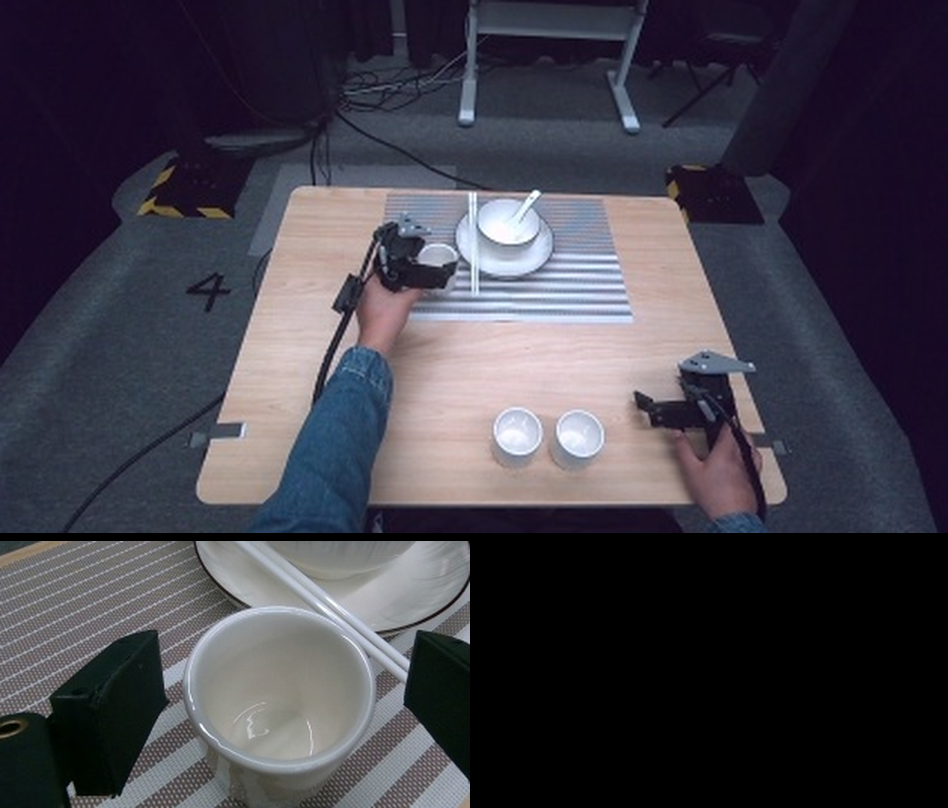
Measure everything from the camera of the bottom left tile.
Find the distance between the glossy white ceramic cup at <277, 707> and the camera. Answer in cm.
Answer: 17.8
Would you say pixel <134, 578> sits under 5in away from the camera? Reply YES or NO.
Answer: NO
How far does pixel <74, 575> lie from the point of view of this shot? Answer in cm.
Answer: 24.6
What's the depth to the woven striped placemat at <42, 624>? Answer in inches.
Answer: 8.7
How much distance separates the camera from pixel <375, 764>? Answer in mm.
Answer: 158
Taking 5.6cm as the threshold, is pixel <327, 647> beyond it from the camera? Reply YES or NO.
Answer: YES
